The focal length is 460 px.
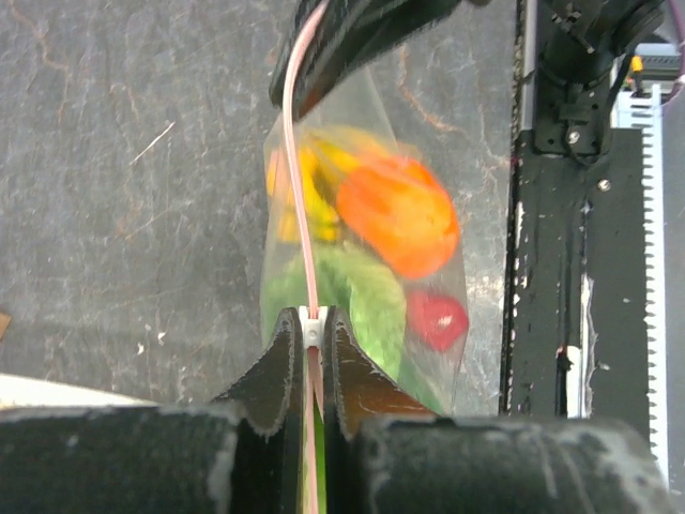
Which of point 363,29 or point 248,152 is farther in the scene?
point 248,152

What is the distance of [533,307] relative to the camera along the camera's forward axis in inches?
16.91

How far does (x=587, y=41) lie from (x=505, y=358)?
27.6 centimetres

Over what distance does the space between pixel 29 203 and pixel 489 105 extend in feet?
1.72

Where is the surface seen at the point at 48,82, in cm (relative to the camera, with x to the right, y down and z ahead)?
(-36.6, -21.7, 55.5)

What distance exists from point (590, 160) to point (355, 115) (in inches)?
9.27

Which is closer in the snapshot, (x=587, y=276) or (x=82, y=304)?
(x=587, y=276)

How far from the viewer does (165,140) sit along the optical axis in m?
0.52

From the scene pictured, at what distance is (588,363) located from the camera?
0.41 meters

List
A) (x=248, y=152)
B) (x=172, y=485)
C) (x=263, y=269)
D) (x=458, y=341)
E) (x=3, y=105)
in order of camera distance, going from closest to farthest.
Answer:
(x=172, y=485), (x=458, y=341), (x=263, y=269), (x=248, y=152), (x=3, y=105)

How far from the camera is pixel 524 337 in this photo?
42.4cm

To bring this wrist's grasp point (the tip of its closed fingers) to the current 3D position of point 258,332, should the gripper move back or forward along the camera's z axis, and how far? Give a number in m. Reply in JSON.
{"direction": "forward", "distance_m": 0.303}

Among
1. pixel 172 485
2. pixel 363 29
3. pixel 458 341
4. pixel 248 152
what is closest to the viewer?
pixel 172 485

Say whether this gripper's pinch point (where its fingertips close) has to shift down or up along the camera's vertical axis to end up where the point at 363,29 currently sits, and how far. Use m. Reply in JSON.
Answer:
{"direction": "up", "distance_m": 0.094}

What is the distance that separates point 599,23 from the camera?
364 millimetres

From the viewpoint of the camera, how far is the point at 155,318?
1.531 feet

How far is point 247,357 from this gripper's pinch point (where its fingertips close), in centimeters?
32.0

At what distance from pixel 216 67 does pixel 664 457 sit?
58.2 centimetres

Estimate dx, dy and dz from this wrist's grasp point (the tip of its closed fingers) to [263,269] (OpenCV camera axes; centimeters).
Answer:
(-7.1, -0.7, 31.5)

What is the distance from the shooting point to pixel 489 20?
507 mm

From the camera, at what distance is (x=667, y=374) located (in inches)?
15.92

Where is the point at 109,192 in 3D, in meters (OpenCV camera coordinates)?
(-0.263, -0.073, 0.508)

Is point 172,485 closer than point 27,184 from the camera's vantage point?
Yes

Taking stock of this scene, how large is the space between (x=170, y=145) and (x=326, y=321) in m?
0.46

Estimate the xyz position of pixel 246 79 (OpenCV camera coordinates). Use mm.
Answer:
(-110, -202, 523)

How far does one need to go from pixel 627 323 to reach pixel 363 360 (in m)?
0.40

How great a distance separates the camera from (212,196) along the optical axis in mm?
493
